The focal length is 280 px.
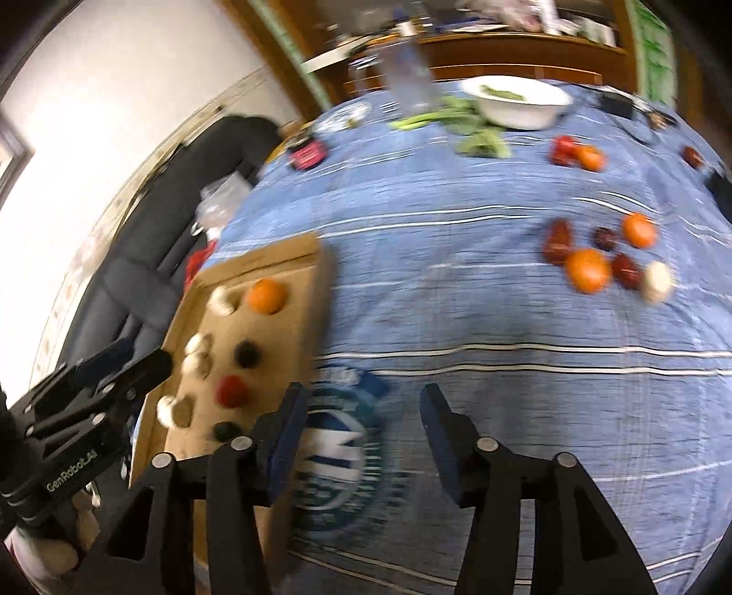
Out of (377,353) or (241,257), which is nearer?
(377,353)

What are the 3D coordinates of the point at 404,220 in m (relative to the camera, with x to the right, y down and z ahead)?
(0.042, -0.095, 0.266)

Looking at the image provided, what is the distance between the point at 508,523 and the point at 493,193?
0.27 metres

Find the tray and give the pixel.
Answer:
[301,293]

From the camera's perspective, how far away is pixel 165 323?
88.7cm

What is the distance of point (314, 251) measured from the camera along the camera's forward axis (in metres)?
0.27

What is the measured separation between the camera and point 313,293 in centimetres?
22.2

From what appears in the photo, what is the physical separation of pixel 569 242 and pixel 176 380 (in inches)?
16.39

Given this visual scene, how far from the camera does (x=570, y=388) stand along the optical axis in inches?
5.43

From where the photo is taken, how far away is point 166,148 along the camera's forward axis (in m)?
0.90

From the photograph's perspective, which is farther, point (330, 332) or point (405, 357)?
point (330, 332)

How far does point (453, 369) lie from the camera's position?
0.585 feet

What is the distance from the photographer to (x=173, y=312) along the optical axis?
2.959 feet

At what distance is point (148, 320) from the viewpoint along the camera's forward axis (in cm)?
84.8

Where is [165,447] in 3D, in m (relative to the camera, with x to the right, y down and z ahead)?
(-0.227, 0.153, 0.240)

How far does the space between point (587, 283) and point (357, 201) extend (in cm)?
25.4

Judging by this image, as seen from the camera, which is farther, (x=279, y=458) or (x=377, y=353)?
(x=377, y=353)

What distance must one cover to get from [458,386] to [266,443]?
133 mm
